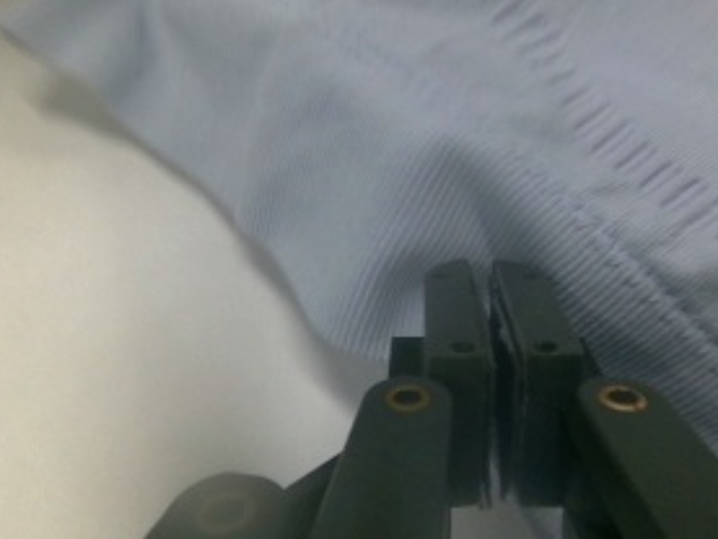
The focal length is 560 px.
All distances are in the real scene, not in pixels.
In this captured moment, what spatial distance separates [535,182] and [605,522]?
0.056 meters

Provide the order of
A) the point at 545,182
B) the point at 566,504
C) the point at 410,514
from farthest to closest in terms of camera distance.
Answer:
the point at 545,182 > the point at 566,504 > the point at 410,514

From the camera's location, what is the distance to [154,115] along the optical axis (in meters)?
0.183

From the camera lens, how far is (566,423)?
7.2cm

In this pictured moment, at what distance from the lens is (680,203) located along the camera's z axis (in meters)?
0.091

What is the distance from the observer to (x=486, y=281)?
4.21 inches

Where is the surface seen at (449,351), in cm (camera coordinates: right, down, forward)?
(1.3, 1.1, 7.7)

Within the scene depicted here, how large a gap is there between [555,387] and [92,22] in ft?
0.602

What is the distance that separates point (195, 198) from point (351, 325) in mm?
79

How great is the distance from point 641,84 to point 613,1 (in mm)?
34

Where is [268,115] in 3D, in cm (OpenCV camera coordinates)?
(-2.2, -3.8, 14.1)

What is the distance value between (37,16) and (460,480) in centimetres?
19.3

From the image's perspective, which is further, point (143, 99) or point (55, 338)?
point (143, 99)

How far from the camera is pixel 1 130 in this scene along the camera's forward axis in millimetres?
199

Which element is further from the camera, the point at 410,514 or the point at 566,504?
the point at 566,504

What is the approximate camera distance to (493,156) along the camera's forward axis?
99 millimetres

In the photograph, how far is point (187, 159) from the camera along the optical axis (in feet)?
0.574

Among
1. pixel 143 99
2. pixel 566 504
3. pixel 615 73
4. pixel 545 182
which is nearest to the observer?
pixel 566 504

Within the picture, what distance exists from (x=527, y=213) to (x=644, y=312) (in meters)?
0.026

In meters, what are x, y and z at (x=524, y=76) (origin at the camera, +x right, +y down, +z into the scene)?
(0.036, -0.042, 0.118)

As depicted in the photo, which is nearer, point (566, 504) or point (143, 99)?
point (566, 504)

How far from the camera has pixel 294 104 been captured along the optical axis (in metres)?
0.134

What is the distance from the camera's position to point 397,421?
67 mm
